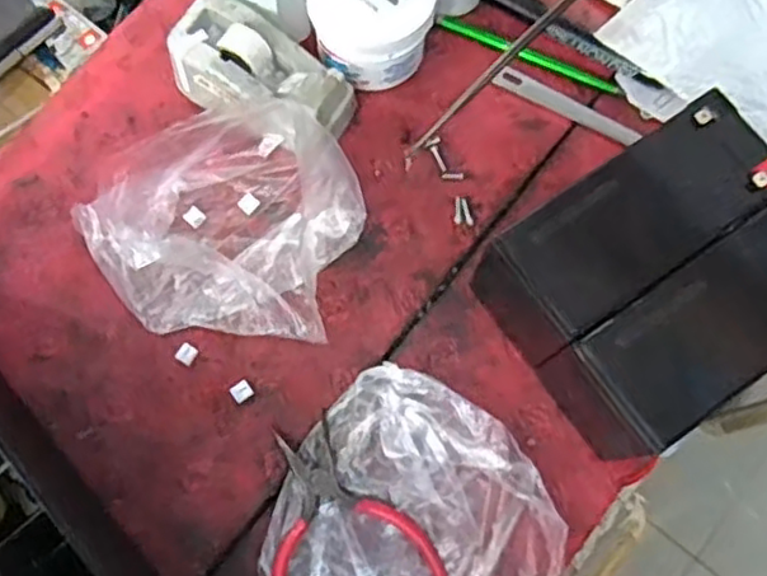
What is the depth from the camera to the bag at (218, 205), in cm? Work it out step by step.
Opposite edges: (72, 213), (367, 213)
Real span across the view ≈ 17.7 cm
Span in pixels = 367 - 72 = 295 px
Focal length ≈ 790 px
Distance from the camera = focal length · real span / span in pixels = 790 · 17.7 / 295 = 47.4 cm
